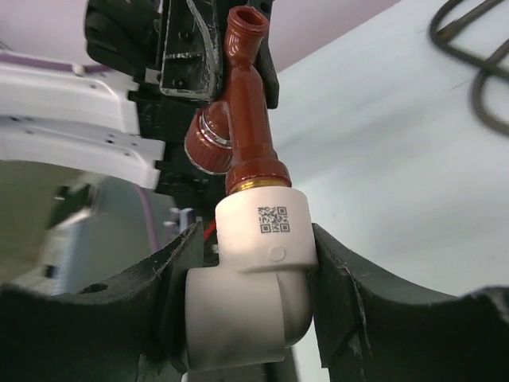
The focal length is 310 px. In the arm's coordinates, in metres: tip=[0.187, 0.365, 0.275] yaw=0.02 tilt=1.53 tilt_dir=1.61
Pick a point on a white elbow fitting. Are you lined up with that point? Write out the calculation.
White elbow fitting: pixel (248, 304)
Where the gripper would land, going straight down: (372, 333)
Offset right in the image ≈ 0.010 m (measured in the arm's xy plane; from this camera angle, the point appears left of the landing spot)
Offset up in the image ≈ -0.043 m (measured in the arm's xy plane; from this camera angle, the point appears above the landing spot)
Image right, in the arm's axes = (cos(yaw), sin(yaw)) = (cos(0.02), sin(0.02)) = (1.000, 0.020)
Image up, in the arm's axes = (-sin(yaw), cos(yaw)) = (-0.020, 1.000)
Move = offset right × image right + offset up × image up = 0.010 × (1.000, 0.020) + (-0.043) × (-0.020, 1.000) = (0.011, -0.043) m
Target = tip + move = (0.187, 0.365) + (0.011, -0.043) = (0.198, 0.322) m
Distance to move = √(0.011² + (-0.043)²) = 0.044 m
Lined up (within 0.02 m)? 0.044 ≥ 0.02, so no
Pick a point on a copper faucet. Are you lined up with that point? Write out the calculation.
Copper faucet: pixel (221, 133)
Where the gripper would land, going straight down: (372, 333)
Offset right in the image ≈ -0.010 m
Offset up in the image ≈ 0.050 m
Image right, in the arm's axes = (cos(yaw), sin(yaw)) = (cos(0.02), sin(0.02)) = (1.000, 0.020)
Image up, in the arm's axes = (-sin(yaw), cos(yaw)) = (-0.020, 1.000)
Move = offset right × image right + offset up × image up = -0.010 × (1.000, 0.020) + 0.050 × (-0.020, 1.000) = (-0.011, 0.050) m
Target = tip + move = (0.187, 0.365) + (-0.011, 0.050) = (0.176, 0.415) m
Distance to move = √((-0.011)² + 0.050²) = 0.051 m
Lined up (within 0.02 m)? 0.051 ≥ 0.02, so no
